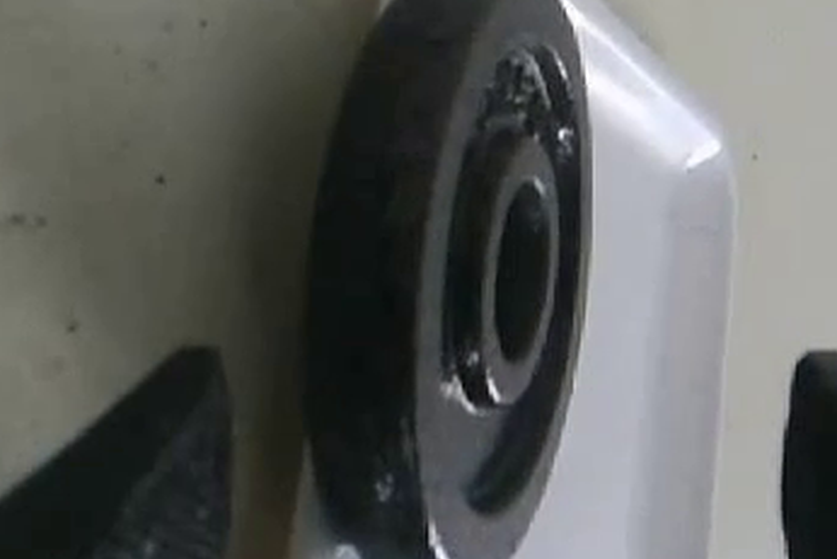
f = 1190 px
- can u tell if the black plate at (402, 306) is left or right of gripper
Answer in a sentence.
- Relative to the end effector, the black plate falls on the left.
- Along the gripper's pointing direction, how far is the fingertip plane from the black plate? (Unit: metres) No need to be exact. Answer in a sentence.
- The remaining forward travel before the fingers are even with the black plate is 0.02m.
